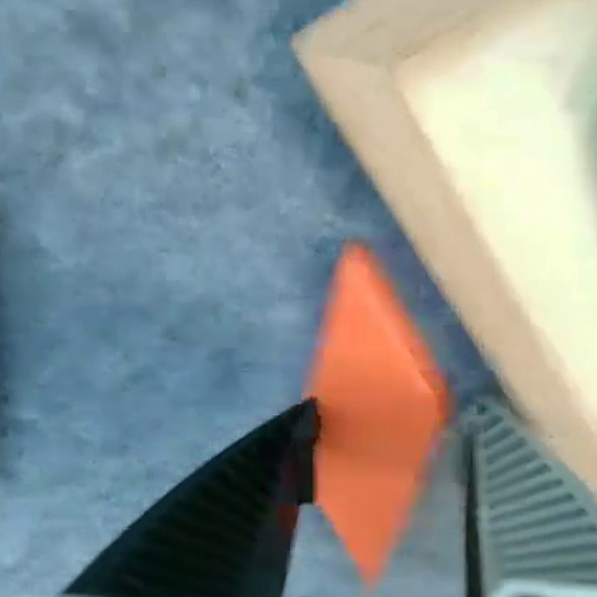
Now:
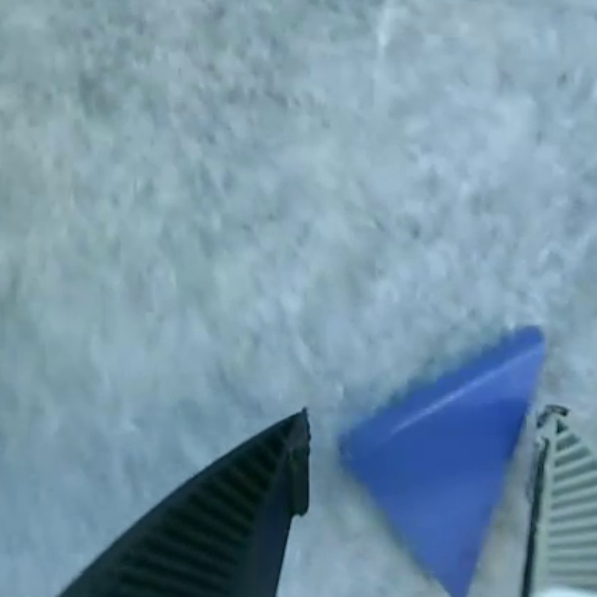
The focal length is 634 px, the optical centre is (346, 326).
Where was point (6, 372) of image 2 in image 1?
out of view
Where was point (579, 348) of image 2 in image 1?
[36, 220]
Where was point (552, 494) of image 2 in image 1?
on the gripper
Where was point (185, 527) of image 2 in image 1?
on the gripper
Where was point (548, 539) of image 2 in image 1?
on the gripper
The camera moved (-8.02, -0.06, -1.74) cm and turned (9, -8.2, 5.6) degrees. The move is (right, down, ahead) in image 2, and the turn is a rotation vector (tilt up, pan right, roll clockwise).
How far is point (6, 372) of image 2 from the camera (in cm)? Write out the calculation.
Match in image 1: out of view, so can't triangulate
Depth ≈ 13.0 cm
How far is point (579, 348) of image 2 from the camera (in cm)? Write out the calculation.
Match in image 1: (36, 220)
Lens distortion: small
With the camera's turn undone = (36, 220) rotated by (-9, 8.2, -5.6) degrees = (141, 348)
Shift in x = 141 − 579 = -438 px
Pixels from centre = 141 − 346 = -205 px
Depth = (focal length × move right − pixels from centre × move ahead) / shift = (634 × (-8.02) − (-205) × (-1.74)) / (-438) = (-5084.68 − 356.7) / (-438) = -5441.38 / (-438) = 12.4 cm
